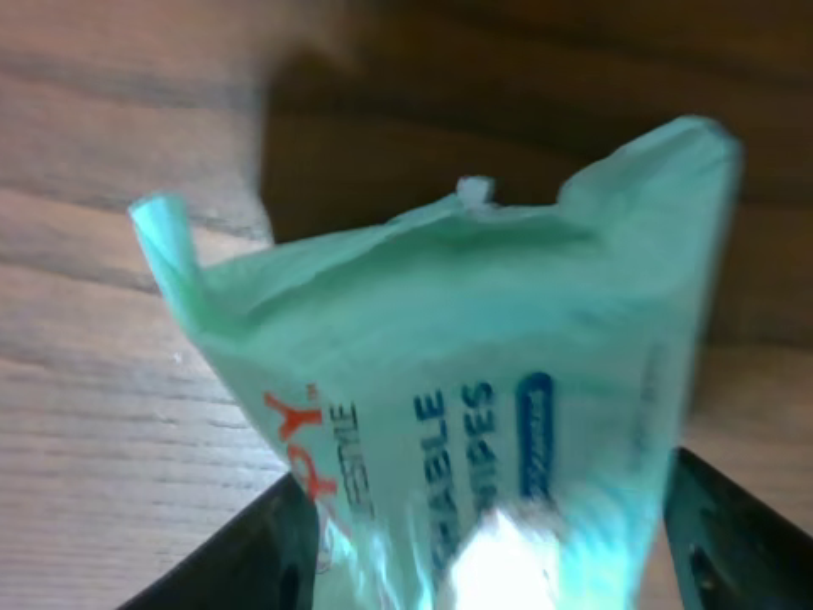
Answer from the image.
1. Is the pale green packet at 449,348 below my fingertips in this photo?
No.
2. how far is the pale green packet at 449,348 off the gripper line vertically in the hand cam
Up by 32 mm.
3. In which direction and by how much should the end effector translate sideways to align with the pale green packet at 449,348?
Left by 3 mm.
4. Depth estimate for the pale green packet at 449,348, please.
79 mm.
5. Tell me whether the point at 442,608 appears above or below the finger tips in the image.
Below.
